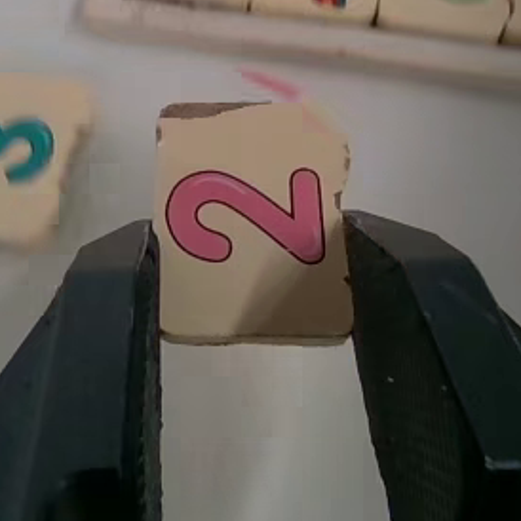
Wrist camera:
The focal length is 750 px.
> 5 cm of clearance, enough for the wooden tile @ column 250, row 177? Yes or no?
yes
